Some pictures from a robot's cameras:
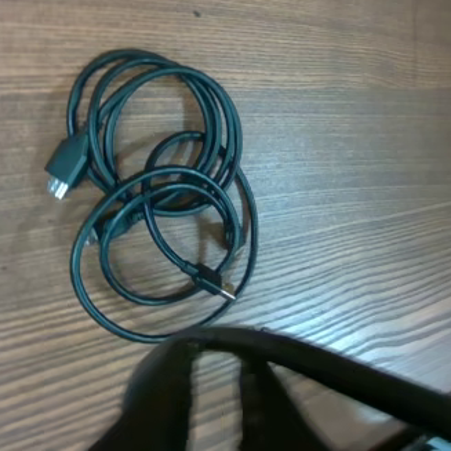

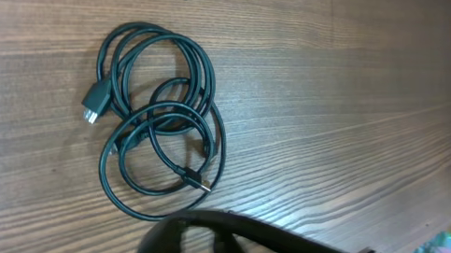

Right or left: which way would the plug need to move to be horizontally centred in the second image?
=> right
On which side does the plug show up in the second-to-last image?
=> left
